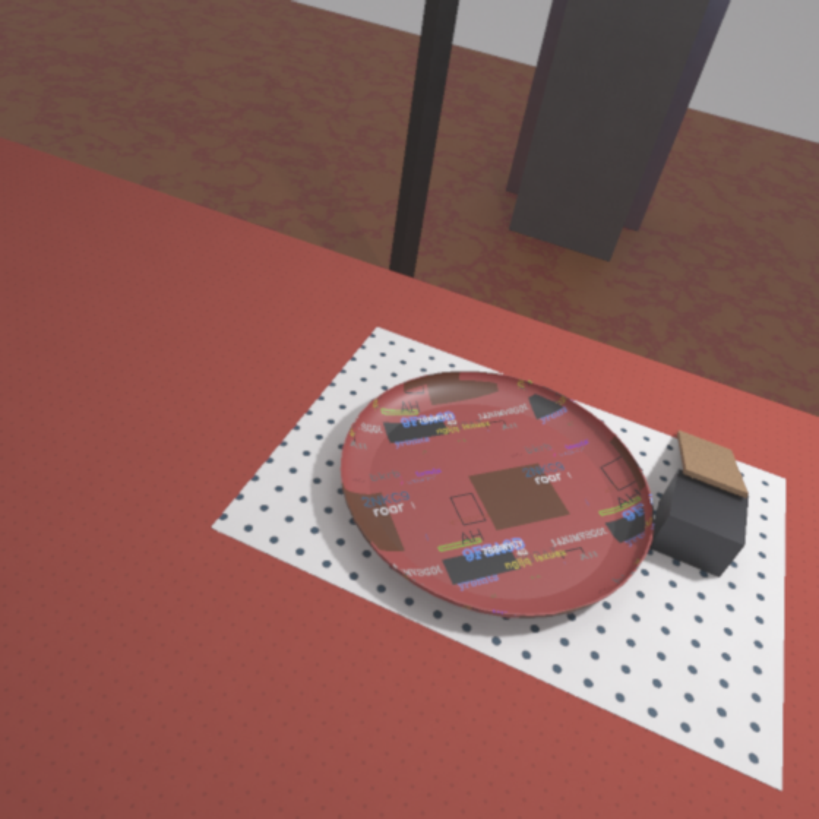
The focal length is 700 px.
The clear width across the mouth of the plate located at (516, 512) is 27.6 cm.
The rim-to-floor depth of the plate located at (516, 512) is 2.2 cm.
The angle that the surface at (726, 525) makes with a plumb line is 90 deg.
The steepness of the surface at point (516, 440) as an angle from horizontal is 0 deg.
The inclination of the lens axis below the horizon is 43 deg.
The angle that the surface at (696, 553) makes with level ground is 90 deg.
